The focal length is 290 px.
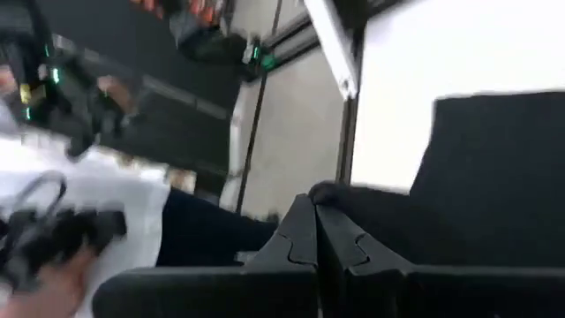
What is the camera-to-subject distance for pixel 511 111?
22.2 cm

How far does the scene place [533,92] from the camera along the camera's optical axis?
0.703ft

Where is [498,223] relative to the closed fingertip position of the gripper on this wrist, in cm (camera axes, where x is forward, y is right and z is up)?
(9.6, 14.5, -2.7)

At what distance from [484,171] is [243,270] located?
9.84 inches

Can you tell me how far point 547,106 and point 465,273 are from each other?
24.7 cm

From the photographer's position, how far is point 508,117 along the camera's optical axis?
0.223 m

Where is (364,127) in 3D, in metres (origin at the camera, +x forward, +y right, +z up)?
(0.330, 0.093, 0.038)

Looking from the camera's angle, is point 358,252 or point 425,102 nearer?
point 358,252

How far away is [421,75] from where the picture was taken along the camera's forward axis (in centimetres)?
29.2

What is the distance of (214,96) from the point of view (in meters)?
2.548

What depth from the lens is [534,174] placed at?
20.0cm

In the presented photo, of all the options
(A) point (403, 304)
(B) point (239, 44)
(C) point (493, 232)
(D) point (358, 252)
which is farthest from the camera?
(B) point (239, 44)

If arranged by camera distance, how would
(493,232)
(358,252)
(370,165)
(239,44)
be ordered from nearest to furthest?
(358,252), (493,232), (370,165), (239,44)

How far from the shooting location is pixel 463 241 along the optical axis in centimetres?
21.5

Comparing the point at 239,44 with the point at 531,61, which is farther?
the point at 239,44

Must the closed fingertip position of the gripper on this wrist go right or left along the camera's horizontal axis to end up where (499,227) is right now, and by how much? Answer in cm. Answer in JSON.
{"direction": "right", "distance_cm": 14.5}

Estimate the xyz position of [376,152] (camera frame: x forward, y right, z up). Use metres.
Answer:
(0.306, 0.099, 0.009)

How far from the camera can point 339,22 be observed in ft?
1.174

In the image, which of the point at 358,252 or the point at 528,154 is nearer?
the point at 358,252

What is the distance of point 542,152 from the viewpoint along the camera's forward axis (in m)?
0.200

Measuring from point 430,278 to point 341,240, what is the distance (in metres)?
0.036

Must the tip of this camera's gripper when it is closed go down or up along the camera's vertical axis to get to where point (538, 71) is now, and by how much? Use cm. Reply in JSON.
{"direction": "up", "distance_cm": 8.6}

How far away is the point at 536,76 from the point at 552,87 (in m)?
0.015

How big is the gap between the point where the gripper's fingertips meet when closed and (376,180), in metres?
0.204

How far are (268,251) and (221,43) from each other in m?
0.491

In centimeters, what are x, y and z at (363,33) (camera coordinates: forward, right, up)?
(38.3, 10.7, 17.2)

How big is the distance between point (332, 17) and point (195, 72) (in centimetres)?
235.3
